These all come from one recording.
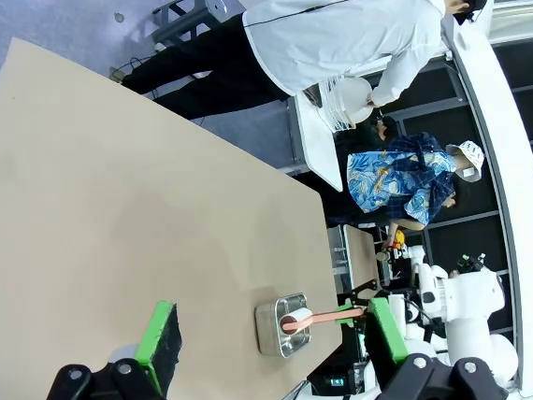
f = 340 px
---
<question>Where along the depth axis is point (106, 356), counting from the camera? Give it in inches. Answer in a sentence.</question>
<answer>Seen from the camera, point (106, 356) lies at a depth of 13.4 in.</answer>
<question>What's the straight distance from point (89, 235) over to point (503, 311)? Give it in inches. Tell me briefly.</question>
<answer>Going straight from point (89, 235) to point (503, 311) covers 189.2 in.</answer>
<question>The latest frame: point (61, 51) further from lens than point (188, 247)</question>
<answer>Yes</answer>
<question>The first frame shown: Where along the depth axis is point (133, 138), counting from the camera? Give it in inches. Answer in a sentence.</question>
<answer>The estimated depth of point (133, 138) from the camera is 18.6 in.</answer>
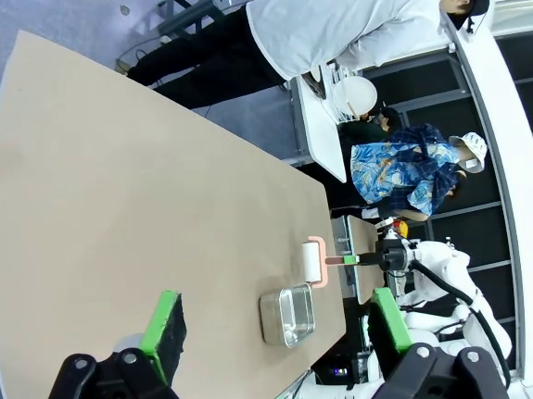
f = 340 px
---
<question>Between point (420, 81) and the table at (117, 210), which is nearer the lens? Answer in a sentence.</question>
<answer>Depth-wise, of the table at (117, 210) and point (420, 81), the nearer is the table at (117, 210).</answer>
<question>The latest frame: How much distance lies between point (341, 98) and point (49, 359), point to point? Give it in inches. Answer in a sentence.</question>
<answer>A string stretched from point (341, 98) to point (49, 359) would measure 73.6 in.</answer>
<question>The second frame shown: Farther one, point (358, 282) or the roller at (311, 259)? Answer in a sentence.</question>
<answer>As for point (358, 282) and the roller at (311, 259), the farther away is point (358, 282).</answer>
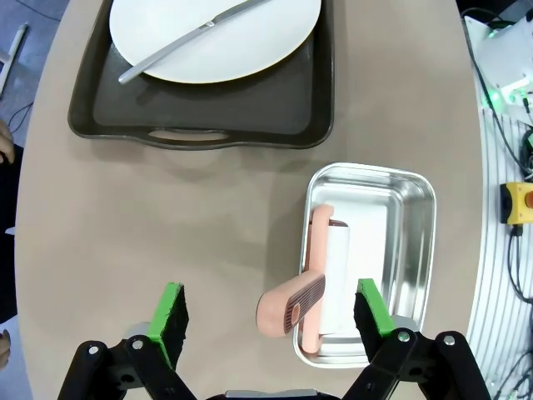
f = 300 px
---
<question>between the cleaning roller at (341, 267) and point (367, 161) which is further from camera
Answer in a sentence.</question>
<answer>Comparing the cleaning roller at (341, 267) with point (367, 161), the object at greater depth is point (367, 161).</answer>
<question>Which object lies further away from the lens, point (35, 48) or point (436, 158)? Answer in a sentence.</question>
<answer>In this photo, of point (35, 48) and point (436, 158), the more distant one is point (35, 48).</answer>
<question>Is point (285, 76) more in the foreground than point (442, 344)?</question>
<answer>No</answer>
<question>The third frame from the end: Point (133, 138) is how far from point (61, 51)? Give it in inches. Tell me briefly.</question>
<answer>Between point (61, 51) and point (133, 138), the distance is 45.0 in.</answer>
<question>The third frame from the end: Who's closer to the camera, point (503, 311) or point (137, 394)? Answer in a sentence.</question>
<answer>Of point (503, 311) and point (137, 394), the lower depth value goes to point (137, 394).</answer>
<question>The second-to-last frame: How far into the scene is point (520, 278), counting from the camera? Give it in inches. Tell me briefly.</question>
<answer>The distance from the camera to point (520, 278) is 132.2 in.</answer>
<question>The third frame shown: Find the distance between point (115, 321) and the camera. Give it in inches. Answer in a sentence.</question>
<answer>From where the picture was taken, point (115, 321) is about 11.3 in away.</answer>
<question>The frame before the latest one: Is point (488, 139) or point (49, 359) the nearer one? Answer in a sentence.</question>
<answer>Between point (488, 139) and point (49, 359), the lens is nearest to point (49, 359).</answer>
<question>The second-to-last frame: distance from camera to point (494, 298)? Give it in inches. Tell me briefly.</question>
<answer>The range from the camera to point (494, 298) is 143.4 in.</answer>
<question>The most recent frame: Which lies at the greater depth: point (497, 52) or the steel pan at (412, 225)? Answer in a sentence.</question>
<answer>Looking at point (497, 52) and the steel pan at (412, 225), the one further back is point (497, 52).</answer>
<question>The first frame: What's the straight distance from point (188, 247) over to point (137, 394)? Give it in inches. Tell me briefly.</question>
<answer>Going straight from point (188, 247) to point (137, 394) covers 18.2 in.</answer>
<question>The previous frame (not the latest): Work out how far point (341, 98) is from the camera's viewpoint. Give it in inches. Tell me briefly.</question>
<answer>The camera's distance to point (341, 98) comes out to 72.9 in.</answer>
